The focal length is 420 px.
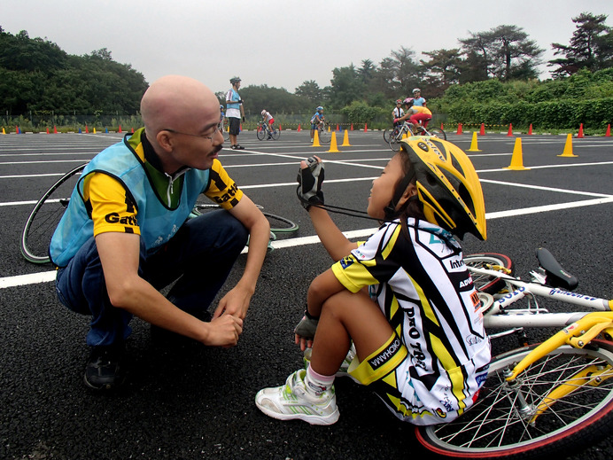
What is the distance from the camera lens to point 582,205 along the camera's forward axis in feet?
16.0

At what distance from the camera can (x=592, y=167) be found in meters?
8.16

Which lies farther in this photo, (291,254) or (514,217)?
(514,217)

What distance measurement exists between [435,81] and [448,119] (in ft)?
113

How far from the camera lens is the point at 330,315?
1.46 metres

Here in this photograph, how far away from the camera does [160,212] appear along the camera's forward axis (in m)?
1.76

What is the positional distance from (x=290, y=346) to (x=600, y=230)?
335 cm

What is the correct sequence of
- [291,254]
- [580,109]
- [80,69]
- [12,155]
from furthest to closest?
[80,69], [580,109], [12,155], [291,254]

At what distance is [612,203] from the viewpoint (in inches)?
195

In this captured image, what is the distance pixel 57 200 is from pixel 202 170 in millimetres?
3895

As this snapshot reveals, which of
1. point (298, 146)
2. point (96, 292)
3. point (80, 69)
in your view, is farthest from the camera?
point (80, 69)

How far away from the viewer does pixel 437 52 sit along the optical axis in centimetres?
6625

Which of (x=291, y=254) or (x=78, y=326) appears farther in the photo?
(x=291, y=254)

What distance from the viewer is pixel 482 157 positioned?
33.6 ft

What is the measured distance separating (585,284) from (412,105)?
12.5 m

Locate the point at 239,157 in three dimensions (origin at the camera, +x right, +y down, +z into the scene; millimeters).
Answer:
(-1646, -1788, 10375)

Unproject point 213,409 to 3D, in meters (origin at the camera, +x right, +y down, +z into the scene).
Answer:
(-0.37, 0.71, 1.67)

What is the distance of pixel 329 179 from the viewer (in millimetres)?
6863

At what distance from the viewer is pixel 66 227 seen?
1.81m

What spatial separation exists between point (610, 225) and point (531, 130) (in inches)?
919

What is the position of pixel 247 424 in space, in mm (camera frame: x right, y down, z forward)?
(-223, 735, 1598)

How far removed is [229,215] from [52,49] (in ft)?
245

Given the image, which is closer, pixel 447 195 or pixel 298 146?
pixel 447 195
